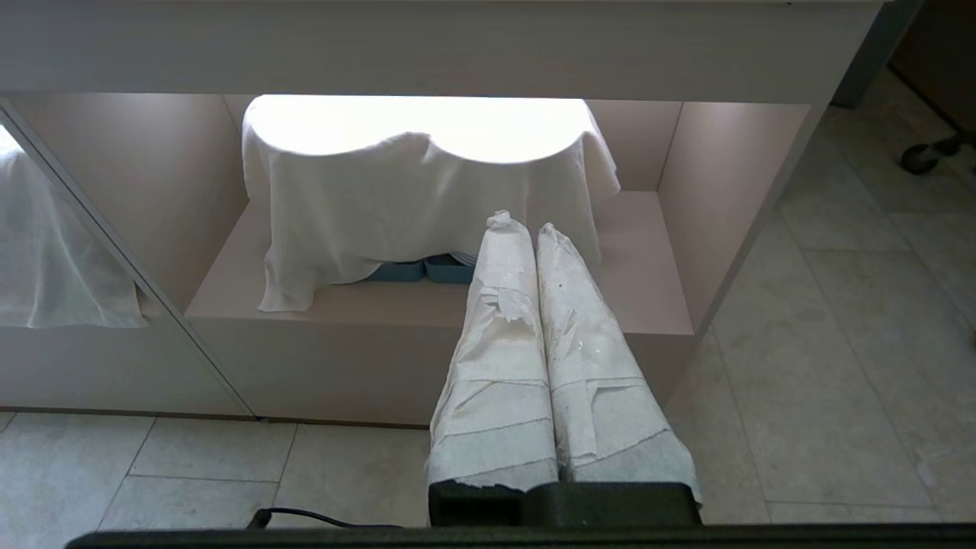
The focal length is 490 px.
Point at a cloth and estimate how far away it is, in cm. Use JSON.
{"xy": [367, 207], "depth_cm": 71.8}
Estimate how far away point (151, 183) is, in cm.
71.5
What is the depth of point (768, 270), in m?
1.361
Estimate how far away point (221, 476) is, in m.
1.026
